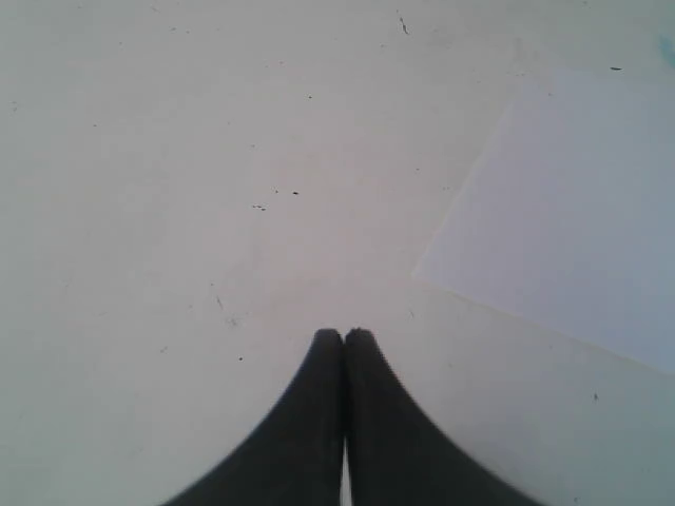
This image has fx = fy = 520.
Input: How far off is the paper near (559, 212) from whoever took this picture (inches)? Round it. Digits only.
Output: 11
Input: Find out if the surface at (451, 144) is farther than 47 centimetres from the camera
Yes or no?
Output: no
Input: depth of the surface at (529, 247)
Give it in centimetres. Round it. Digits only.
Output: 27
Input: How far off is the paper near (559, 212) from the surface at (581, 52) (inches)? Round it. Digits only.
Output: 7
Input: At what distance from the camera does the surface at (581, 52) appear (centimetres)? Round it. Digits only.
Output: 38
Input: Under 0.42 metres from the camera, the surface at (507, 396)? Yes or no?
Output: yes
